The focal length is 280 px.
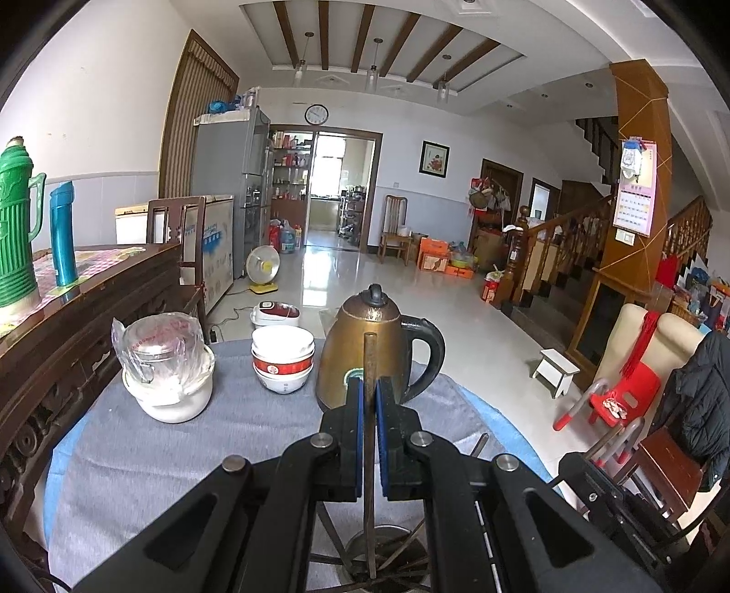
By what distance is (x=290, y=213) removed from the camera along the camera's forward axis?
13.660ft

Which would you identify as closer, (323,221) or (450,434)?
(450,434)

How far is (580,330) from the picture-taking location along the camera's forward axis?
1.710m

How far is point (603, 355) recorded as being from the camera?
1329mm

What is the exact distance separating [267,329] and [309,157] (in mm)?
4270

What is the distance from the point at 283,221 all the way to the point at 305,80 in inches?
89.92

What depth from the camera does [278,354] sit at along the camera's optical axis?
45.9 centimetres

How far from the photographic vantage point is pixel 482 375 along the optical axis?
1743 mm

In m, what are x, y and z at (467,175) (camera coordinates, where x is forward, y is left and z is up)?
(4.192, -1.780, 2.380)

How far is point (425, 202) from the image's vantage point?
4.334m

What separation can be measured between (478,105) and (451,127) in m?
0.713

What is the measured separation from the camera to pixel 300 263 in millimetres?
3535

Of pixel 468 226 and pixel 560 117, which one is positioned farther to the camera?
pixel 468 226

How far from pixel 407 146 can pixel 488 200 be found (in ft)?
5.708

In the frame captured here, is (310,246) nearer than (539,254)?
No

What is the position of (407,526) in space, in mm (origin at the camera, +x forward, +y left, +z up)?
(292, -58, -285)

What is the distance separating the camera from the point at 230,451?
14.25 inches

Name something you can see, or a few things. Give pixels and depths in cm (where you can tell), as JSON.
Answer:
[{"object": "green thermos", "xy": [16, 228]}, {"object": "round table", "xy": [183, 456], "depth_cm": 32.4}, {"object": "bagged glass", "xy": [164, 374]}, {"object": "red chair", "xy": [625, 397]}, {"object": "round metal utensil holder", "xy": [383, 548], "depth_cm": 21.0}, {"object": "wooden sideboard", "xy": [69, 329]}]
